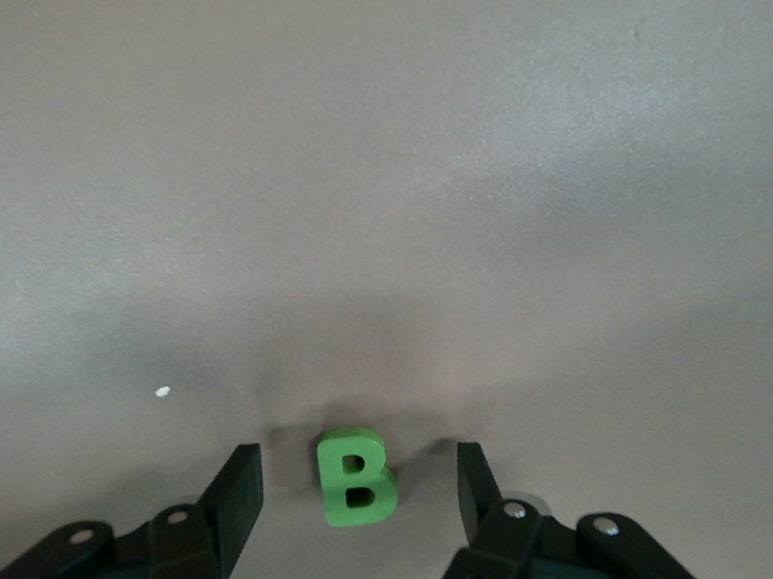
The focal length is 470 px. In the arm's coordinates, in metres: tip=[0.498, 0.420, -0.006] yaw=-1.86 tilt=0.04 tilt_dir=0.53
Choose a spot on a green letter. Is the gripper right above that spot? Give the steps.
Green letter: pixel (355, 477)
Spot straight below the gripper: (358, 461)
Offset right in the image ≈ 0.000 m
Offset up in the image ≈ -0.001 m
Image right, in the arm's axes = (cos(yaw), sin(yaw)) = (cos(-1.86), sin(-1.86)) = (-0.285, -0.958)
Image up, in the arm's axes = (-sin(yaw), cos(yaw)) = (0.958, -0.285)
Move = offset right * image right + offset up * image up = 0.000 * (-0.285, -0.958) + (-0.001) * (0.958, -0.285) = (-0.001, 0.000) m
Goal = tip + move = (0.498, 0.420) + (-0.001, 0.000) = (0.497, 0.420) m
Length of the move = sqrt((-0.001)^2 + 0.000^2) = 0.001 m
Lined up (within 0.02 m)? 0.001 < 0.02, so yes
